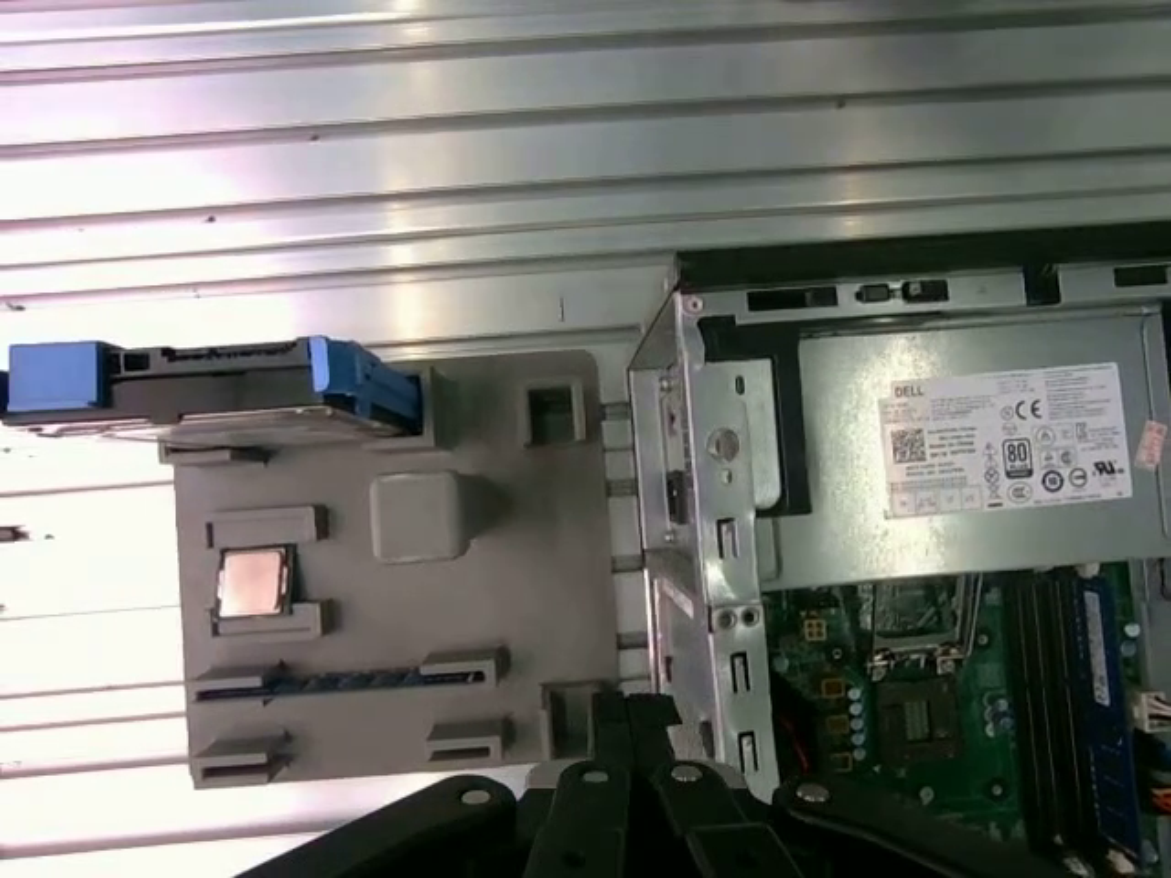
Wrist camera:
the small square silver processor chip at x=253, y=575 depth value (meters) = 0.36
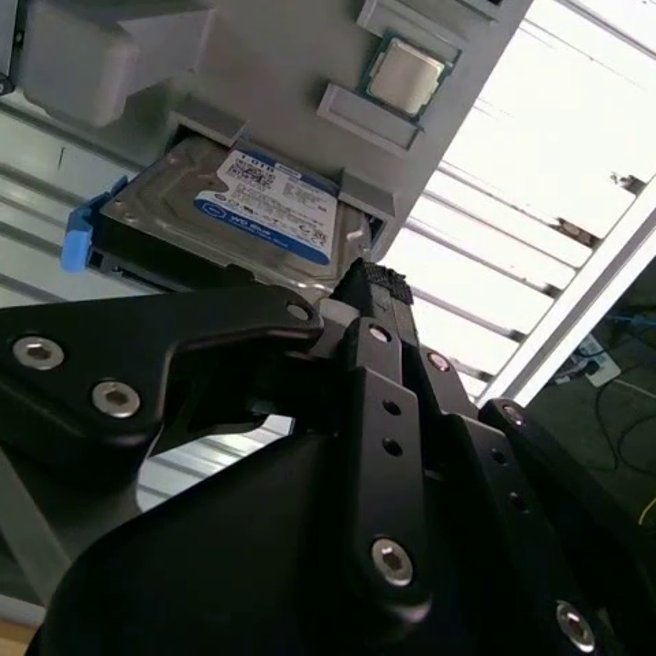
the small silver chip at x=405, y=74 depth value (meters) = 0.28
